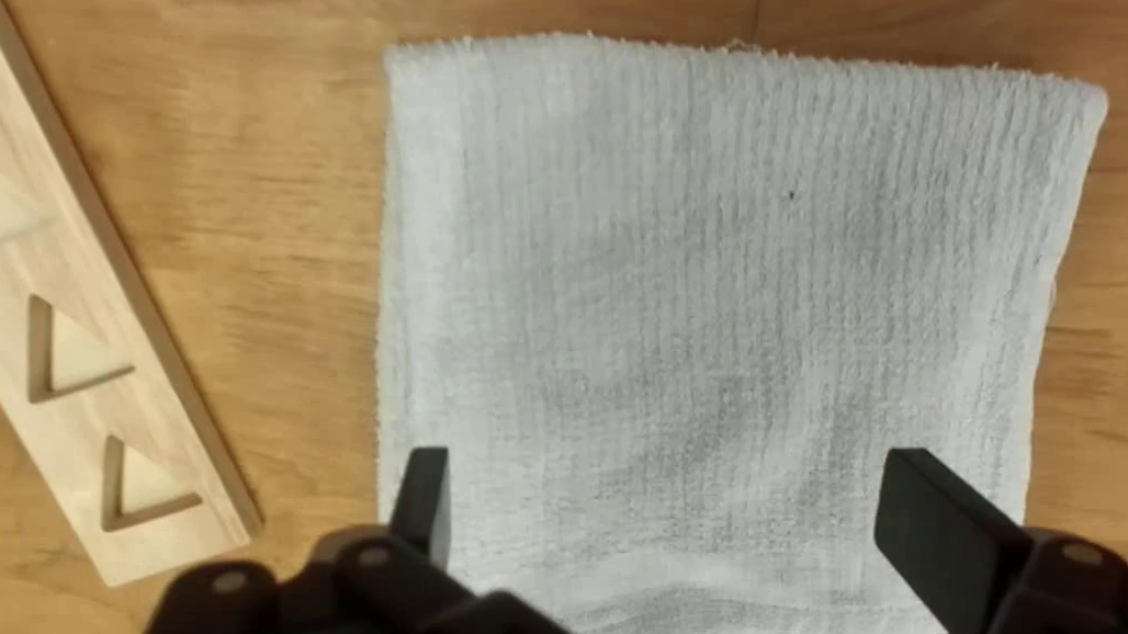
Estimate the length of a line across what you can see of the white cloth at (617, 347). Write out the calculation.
Physical size: about 20.7 cm
Edges: (380, 329), (1032, 381)
Size in pixels = sqrt((1032 - 380)^2 + (381 - 329)^2) = 654 px
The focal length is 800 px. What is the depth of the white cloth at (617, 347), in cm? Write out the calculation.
Distance from the camera = focal length * physical size / size in pixels = 800 * 20.7 / 654 = 25.3 cm
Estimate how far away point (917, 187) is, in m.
0.23
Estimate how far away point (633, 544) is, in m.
0.27
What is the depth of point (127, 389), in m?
0.25
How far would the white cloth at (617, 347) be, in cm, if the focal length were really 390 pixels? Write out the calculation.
Distance from the camera = focal length * physical size / size in pixels = 390 * 20.7 / 654 = 12.3 cm
